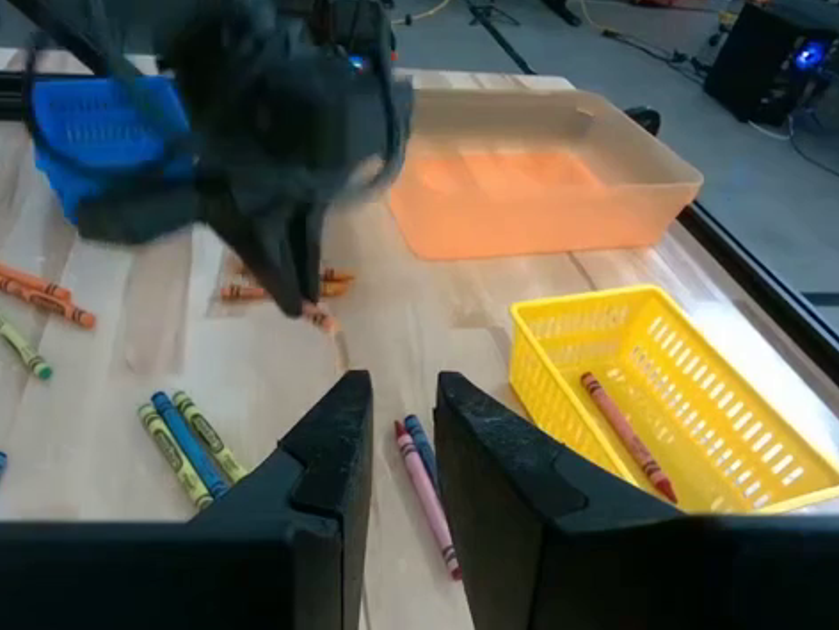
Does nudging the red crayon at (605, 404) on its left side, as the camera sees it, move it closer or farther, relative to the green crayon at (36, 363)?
farther

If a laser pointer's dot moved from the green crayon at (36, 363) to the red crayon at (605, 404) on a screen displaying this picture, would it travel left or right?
right

